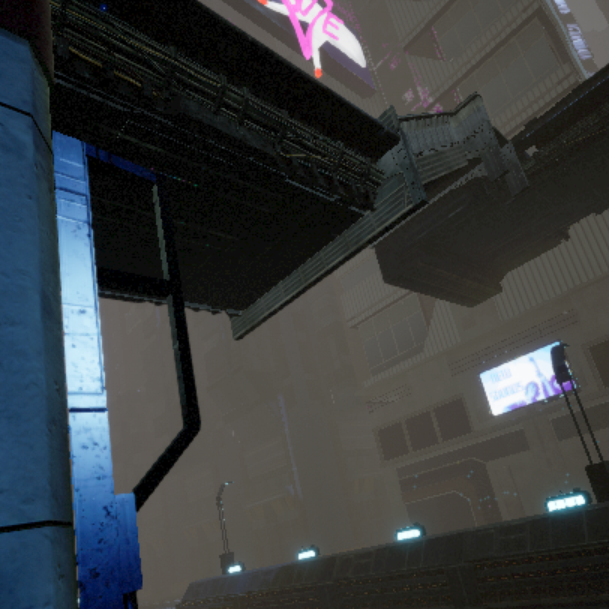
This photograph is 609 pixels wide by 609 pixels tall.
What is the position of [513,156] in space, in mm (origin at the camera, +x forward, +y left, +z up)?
(13509, -5920, 4067)

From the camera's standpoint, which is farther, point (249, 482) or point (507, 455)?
point (249, 482)

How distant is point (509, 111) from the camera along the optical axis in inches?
1208

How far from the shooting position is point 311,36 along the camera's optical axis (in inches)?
1378

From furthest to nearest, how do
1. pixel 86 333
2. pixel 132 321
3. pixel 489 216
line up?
1. pixel 132 321
2. pixel 489 216
3. pixel 86 333

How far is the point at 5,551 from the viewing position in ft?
5.66

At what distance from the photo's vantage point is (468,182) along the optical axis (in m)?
14.7

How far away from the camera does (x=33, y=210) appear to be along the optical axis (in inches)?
96.9

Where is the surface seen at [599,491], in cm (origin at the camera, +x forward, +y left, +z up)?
(1243, -846, -535)

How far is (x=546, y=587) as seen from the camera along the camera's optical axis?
36.9 feet

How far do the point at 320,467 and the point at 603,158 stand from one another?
3162 cm

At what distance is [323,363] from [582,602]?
33330mm

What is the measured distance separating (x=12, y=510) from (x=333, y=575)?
18187mm

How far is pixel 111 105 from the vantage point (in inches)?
231

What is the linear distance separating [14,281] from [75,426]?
2.34ft

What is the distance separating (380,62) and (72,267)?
42.4 metres

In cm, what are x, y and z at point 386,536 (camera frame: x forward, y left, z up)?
(3848, -704, -1991)

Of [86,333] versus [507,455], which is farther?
[507,455]

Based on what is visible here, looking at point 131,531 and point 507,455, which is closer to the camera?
point 131,531

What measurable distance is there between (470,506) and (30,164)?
30.9m

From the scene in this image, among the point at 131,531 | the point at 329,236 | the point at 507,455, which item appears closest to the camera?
the point at 131,531

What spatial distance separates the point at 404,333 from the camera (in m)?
34.8

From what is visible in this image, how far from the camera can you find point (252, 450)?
44.6 metres
